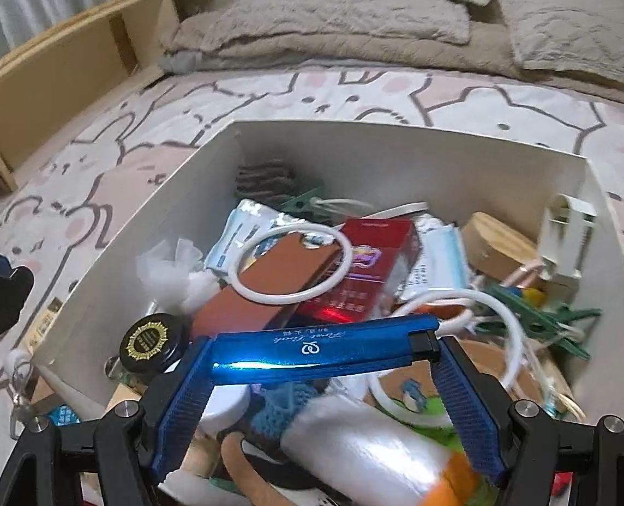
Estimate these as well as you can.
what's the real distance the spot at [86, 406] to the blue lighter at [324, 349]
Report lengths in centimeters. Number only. 17.0
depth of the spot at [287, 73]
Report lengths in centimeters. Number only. 67.8
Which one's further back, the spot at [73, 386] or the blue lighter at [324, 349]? spot at [73, 386]
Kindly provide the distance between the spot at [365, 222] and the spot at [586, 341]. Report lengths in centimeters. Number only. 17.4
